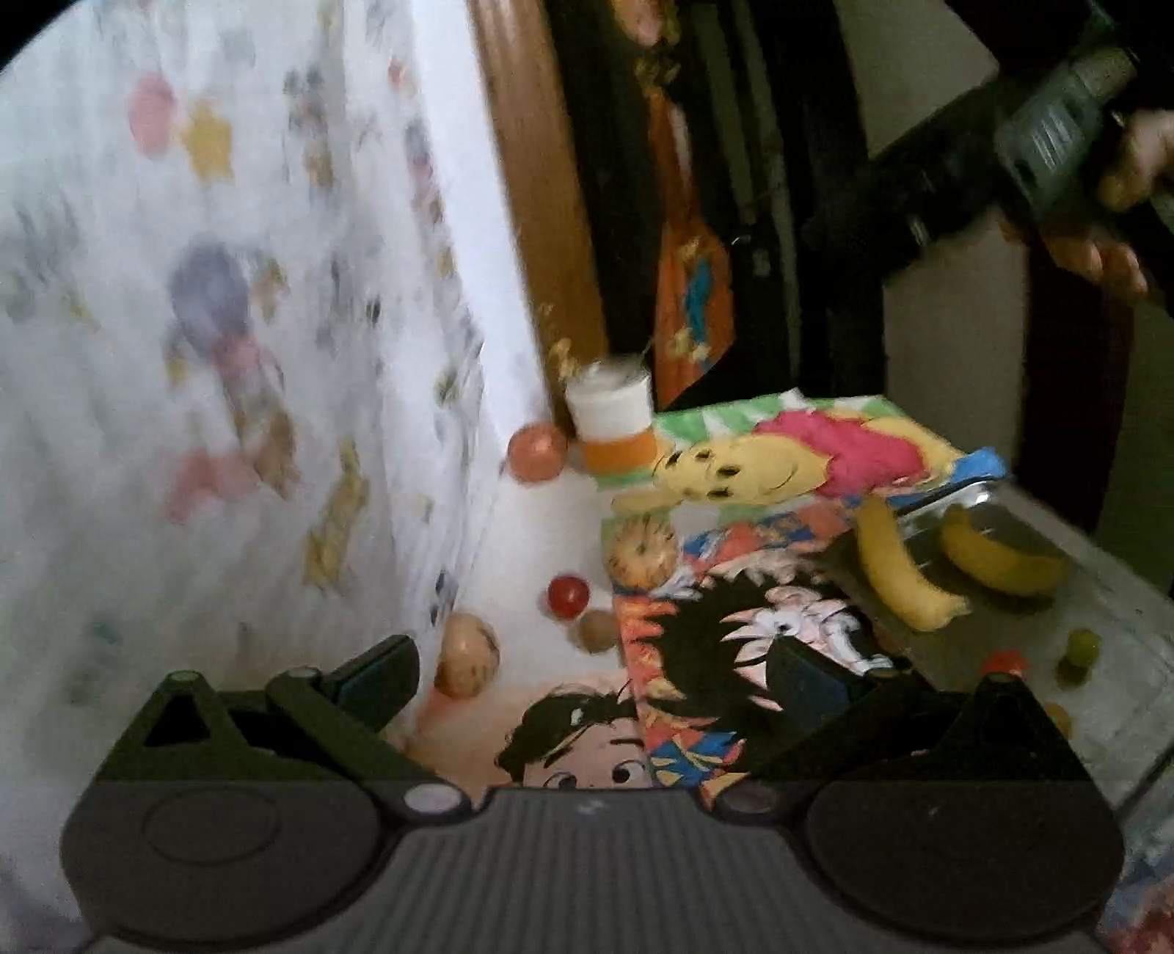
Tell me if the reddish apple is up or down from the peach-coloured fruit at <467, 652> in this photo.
up
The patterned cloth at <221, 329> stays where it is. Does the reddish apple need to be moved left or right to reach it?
left
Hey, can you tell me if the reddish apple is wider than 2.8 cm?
yes
